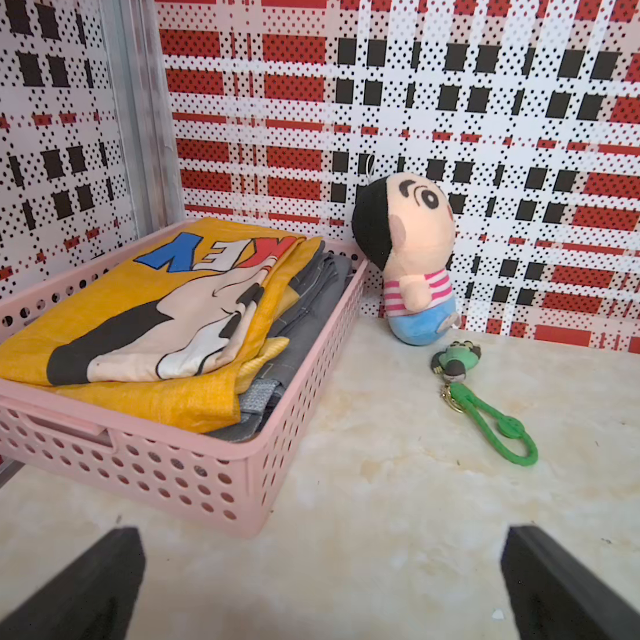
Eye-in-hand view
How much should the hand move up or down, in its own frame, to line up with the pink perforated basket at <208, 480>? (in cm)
8.2 down
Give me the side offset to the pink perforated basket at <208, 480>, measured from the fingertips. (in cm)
6.3 left
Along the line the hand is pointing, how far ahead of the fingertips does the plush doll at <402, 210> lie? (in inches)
12.3
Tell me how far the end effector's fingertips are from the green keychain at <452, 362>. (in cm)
32.3
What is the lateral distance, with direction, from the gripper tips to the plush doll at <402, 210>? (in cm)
7.7 right
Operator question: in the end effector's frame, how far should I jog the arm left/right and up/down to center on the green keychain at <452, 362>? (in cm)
13.1 right; 11.9 down
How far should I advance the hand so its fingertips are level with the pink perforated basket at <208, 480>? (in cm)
9.5
